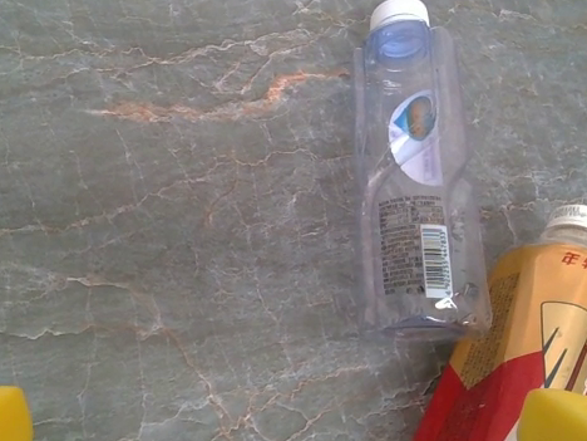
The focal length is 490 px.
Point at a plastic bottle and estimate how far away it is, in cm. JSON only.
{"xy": [419, 243], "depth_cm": 20.0}
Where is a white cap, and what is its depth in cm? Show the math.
Location: (396, 8)
Edges: (371, 15), (426, 10)
Size in pixels = √((426 − 371)² + (15 − 10)²) = 55 px
Physical size ≈ 2.9 cm
Depth = focal length × physical size ÷ size in pixels = 490 × 2.9 ÷ 55 = 25.8 cm
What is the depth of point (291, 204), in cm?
24.5
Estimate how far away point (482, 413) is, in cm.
18.9
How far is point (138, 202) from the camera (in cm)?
21.8
